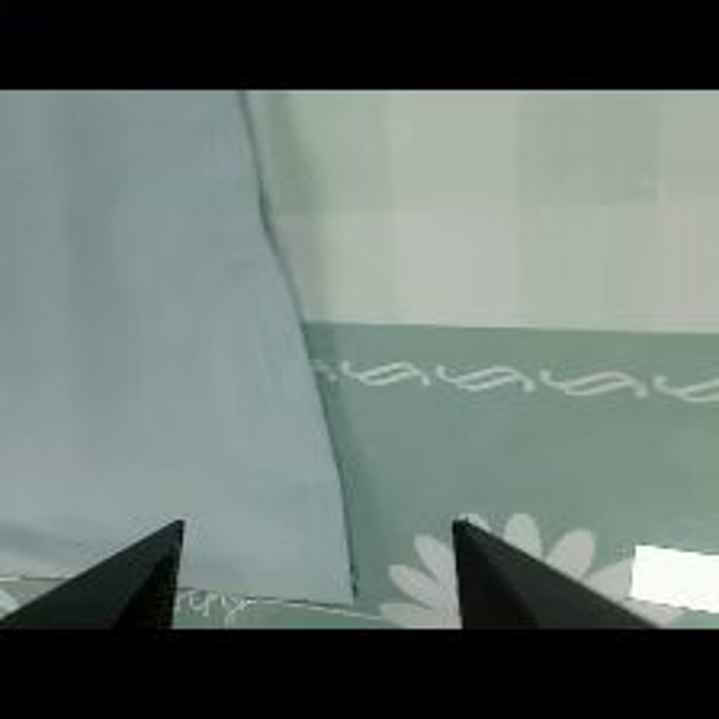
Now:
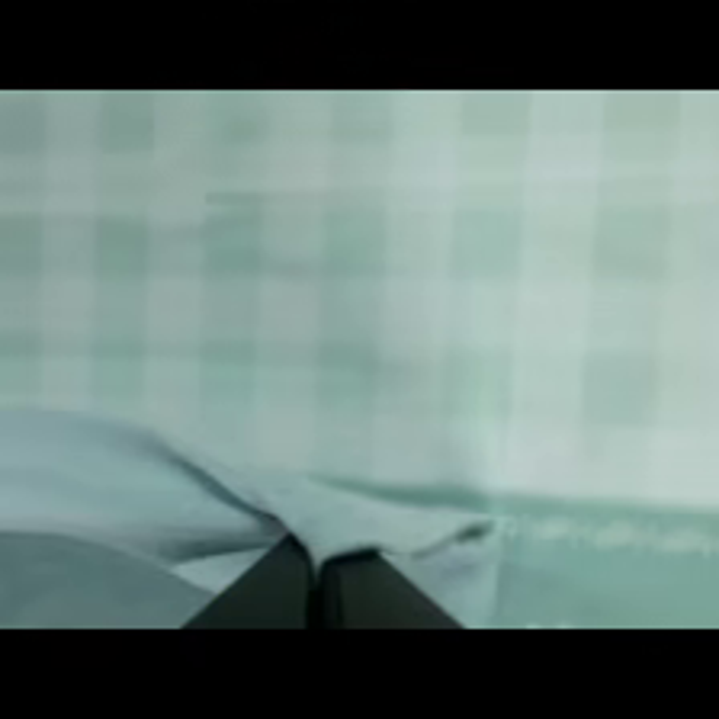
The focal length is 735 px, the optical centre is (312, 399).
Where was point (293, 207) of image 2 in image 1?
out of view
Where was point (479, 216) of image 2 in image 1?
out of view
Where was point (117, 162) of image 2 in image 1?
out of view
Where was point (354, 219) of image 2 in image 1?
out of view
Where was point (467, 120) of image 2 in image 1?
out of view
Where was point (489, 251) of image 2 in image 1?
out of view
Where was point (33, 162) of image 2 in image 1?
out of view
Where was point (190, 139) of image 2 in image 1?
out of view
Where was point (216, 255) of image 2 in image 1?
out of view
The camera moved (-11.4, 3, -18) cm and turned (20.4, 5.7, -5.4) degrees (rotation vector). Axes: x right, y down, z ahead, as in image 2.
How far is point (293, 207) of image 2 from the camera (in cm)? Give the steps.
In image 1: out of view, so can't triangulate
Depth: about 46.8 cm
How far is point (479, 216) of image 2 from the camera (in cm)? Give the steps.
In image 1: out of view, so can't triangulate
Depth: about 44.1 cm
